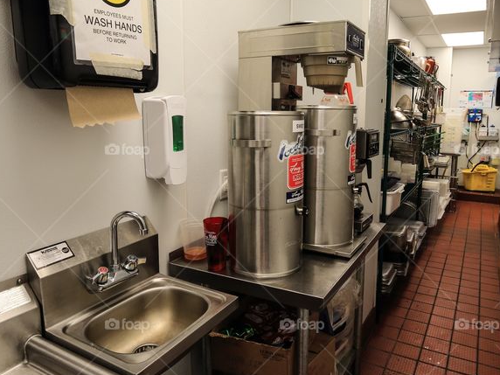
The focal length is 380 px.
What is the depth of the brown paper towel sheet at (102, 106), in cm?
111.5
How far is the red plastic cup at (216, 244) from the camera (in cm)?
148.8
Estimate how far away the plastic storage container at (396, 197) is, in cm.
286.7
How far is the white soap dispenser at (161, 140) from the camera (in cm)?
137.0
